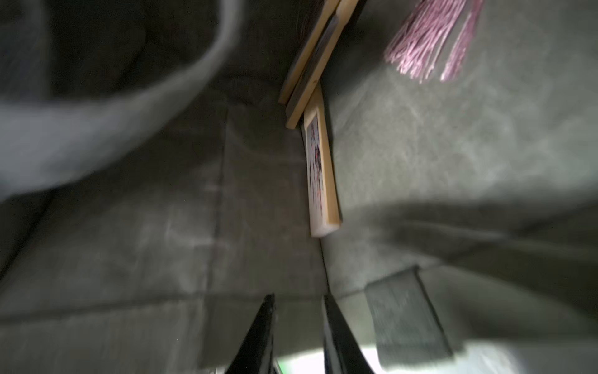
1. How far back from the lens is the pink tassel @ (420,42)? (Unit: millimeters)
The pink tassel @ (420,42) sits about 118 millimetres away.
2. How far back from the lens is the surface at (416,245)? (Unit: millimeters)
The surface at (416,245) sits about 111 millimetres away.
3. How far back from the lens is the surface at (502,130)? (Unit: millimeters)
The surface at (502,130) sits about 80 millimetres away.
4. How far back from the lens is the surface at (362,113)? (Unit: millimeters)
The surface at (362,113) sits about 158 millimetres away.
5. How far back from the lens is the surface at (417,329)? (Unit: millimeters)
The surface at (417,329) sits about 107 millimetres away.
